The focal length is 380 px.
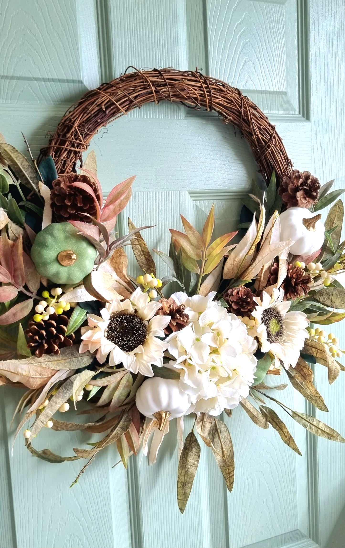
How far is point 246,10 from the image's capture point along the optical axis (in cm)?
72

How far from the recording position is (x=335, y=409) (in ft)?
2.93

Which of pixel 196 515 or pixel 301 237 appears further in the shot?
pixel 196 515

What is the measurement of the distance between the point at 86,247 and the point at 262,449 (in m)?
0.60

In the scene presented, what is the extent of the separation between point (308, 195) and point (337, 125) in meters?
0.27

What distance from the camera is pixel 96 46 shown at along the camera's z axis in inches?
24.9

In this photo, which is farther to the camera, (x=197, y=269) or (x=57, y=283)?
(x=197, y=269)

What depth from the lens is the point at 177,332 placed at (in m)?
0.56

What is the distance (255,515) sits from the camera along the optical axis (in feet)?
2.71

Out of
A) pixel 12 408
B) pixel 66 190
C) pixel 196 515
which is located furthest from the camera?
pixel 196 515

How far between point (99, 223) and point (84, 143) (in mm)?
163

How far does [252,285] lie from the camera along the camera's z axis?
69 cm

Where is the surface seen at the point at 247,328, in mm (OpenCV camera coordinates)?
(121, 88, 622)

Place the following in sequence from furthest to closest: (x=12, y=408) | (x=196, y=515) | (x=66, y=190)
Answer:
1. (x=196, y=515)
2. (x=12, y=408)
3. (x=66, y=190)

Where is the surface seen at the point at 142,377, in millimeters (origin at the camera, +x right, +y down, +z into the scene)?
(-48, 168, 622)

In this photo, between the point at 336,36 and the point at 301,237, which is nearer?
the point at 301,237

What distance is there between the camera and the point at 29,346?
515mm

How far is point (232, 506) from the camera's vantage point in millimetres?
801

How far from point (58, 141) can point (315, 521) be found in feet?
3.19

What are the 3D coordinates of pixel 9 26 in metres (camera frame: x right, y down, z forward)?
(-0.25, -0.38, 0.59)

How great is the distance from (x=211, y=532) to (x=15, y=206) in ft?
2.44

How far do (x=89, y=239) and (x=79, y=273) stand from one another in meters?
0.05

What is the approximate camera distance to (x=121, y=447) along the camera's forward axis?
24.8 inches
